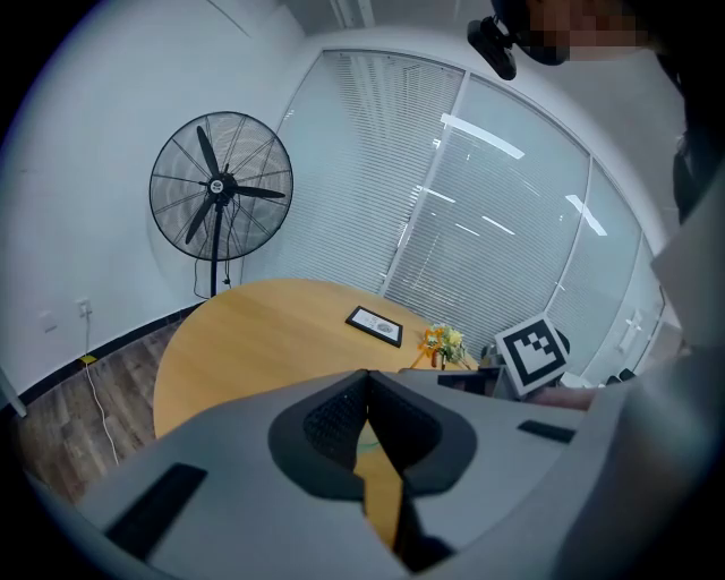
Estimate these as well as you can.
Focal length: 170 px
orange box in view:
No.
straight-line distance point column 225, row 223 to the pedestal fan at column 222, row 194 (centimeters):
19.6
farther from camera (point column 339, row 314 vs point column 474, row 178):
point column 474, row 178
